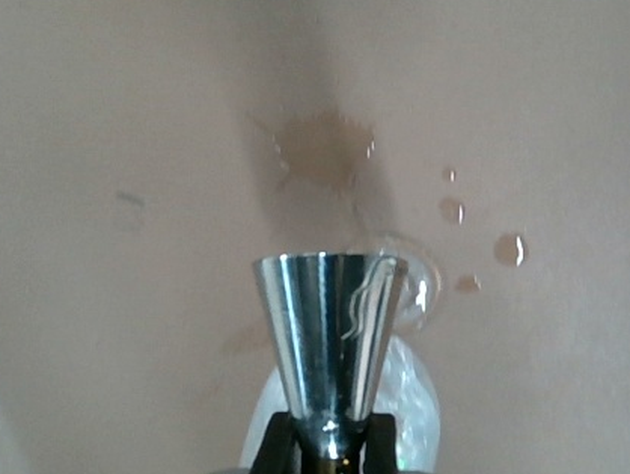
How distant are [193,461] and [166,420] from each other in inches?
1.60

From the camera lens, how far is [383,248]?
1.200 ft

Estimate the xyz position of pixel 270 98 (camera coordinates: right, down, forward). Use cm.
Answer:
(-2.6, -8.1, 35.1)

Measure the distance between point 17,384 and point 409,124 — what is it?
366mm

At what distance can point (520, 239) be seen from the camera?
13.48 inches

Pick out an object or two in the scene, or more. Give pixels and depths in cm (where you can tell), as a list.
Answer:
- glass (413, 393)
- shiny metal jigger (330, 326): 13.5 cm

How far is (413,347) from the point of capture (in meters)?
0.38

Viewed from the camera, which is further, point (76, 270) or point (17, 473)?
point (17, 473)

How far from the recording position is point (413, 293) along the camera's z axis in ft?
1.22

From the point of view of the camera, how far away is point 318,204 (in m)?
0.37

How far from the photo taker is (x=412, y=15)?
12.46 inches

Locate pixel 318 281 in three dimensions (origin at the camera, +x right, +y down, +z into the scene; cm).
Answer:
(0.1, 1.0, 13.5)

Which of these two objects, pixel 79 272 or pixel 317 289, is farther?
pixel 79 272

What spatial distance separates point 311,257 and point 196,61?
253mm

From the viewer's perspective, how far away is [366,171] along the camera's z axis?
1.153 ft

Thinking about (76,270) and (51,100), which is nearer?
(51,100)

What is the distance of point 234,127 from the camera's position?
362mm

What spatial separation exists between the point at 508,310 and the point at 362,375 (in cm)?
24.7
